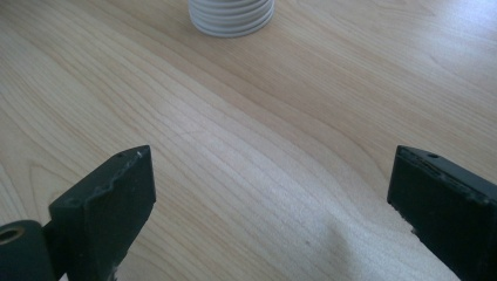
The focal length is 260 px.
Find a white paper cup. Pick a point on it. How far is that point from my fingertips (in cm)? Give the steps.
Where the fingertips would meet: at (268, 159), depth ≈ 11.2 cm
White paper cup: at (223, 18), depth ≈ 18.8 cm
Ahead = object depth − fingertip depth = 18.8 − 11.2 = 7.6 cm
Right of the fingertips ≈ -2.7 cm
Down from the fingertips ≈ -10.0 cm
Total distance = √(ahead² + right² + down²) = √(7.6² + (-2.7)² + (-10.0)²) = 12.8 cm
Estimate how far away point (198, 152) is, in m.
0.15
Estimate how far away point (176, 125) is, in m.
0.17
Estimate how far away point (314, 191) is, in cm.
14.0
